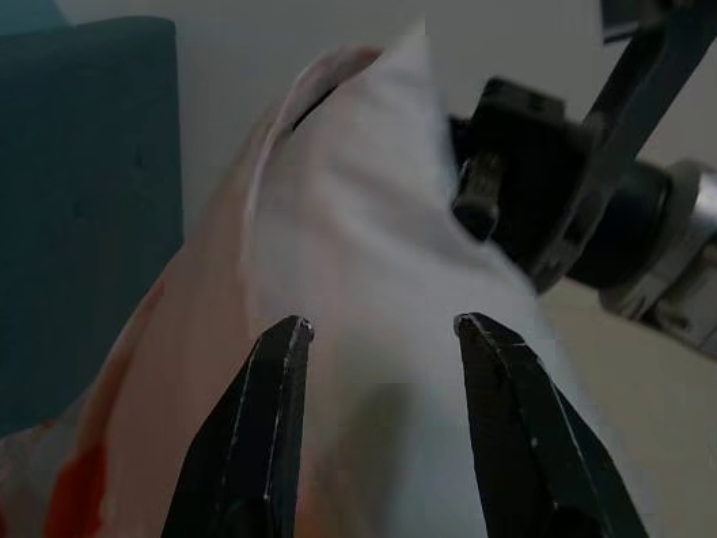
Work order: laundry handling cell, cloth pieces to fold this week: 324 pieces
(1) What's the depth to the spot at (379, 288), in cm? No need to be exact.
Solution: 13 cm
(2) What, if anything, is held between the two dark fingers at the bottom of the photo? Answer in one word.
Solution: Nothing
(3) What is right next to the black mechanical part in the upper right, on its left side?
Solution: White fabric is right next to it.
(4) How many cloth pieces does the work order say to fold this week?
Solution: The work order says to fold 324 pieces this week.
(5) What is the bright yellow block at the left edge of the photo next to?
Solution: The block there is dark teal, not yellow.
